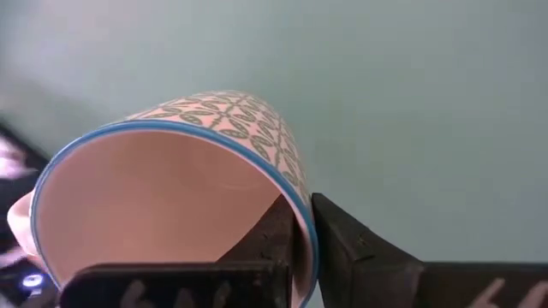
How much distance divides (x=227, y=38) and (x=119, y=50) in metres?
0.099

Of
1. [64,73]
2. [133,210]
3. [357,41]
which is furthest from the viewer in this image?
[64,73]

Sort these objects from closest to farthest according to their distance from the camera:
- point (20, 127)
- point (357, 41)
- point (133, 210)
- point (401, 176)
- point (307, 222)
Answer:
point (307, 222) < point (133, 210) < point (357, 41) < point (401, 176) < point (20, 127)

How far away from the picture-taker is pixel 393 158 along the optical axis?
7.85 inches

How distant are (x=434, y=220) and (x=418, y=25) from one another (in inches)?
5.45

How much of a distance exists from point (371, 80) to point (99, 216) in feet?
0.566

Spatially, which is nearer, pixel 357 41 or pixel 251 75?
pixel 357 41

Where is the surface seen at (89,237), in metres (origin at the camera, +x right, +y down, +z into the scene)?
(-0.079, 0.034, 0.116)

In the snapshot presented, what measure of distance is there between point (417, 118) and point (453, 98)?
0.077ft

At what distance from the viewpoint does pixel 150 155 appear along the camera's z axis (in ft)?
0.453

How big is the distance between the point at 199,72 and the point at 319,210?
170 mm

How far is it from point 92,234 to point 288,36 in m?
0.161

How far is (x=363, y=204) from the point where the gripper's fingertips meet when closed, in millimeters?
126

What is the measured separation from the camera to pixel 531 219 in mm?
188

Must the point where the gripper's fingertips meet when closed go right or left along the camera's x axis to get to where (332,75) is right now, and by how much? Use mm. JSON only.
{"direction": "right", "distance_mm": 28}

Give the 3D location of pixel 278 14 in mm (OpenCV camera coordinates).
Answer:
(2, -95, 185)

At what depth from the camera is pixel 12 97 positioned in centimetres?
28.1

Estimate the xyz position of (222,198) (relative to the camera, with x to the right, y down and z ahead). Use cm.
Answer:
(-3.2, 2.4, 16.5)

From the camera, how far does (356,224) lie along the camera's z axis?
0.254ft

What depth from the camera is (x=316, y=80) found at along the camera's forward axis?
0.637 feet

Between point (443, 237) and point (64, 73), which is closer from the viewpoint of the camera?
point (443, 237)

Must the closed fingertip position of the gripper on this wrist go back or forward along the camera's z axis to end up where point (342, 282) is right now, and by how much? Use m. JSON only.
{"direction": "back", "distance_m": 0.046}

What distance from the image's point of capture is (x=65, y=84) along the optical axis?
0.846 feet

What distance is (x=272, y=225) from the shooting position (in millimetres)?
77

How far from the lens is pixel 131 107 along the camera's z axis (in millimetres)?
247

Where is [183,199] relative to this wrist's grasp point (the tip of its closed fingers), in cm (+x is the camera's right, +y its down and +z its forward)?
(-6.2, 0.5, 4.5)
